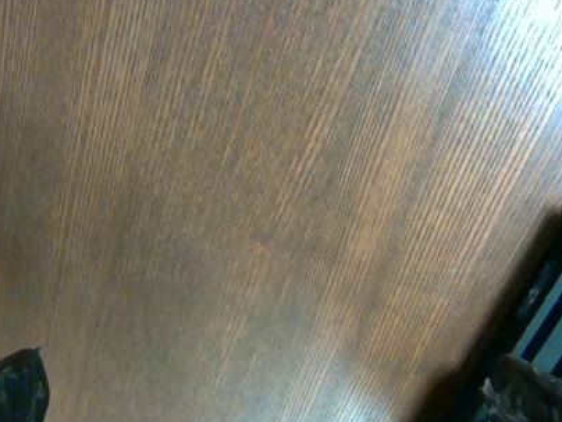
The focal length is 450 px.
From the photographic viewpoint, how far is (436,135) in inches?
8.76

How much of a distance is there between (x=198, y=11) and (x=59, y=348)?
214mm

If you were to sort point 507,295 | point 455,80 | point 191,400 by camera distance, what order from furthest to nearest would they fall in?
point 191,400 → point 507,295 → point 455,80

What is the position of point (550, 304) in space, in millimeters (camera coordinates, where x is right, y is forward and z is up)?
(138, 233, -48)

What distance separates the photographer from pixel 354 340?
265 millimetres

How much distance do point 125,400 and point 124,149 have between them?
16.6 cm

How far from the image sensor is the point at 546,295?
0.765 feet

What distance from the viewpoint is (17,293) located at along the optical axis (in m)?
0.26

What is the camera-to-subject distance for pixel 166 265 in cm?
25.2

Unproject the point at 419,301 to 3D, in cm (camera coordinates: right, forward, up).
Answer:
(7.7, 25.5, -5.1)

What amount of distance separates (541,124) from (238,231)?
159 millimetres

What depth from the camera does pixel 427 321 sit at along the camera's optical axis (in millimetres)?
259

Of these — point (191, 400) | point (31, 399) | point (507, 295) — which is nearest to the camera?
point (31, 399)

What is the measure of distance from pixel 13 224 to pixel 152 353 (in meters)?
0.11

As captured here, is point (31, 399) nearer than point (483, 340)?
Yes

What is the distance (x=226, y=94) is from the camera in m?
0.22

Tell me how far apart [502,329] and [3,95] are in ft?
0.96

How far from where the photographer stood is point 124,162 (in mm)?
231

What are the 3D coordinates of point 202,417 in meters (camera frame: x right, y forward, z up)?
(-0.051, 0.290, -0.134)

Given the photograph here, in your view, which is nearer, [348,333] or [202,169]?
[202,169]

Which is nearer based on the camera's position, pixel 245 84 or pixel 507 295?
pixel 245 84

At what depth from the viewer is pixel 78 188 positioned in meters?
0.24

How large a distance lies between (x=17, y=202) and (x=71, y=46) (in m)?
0.09
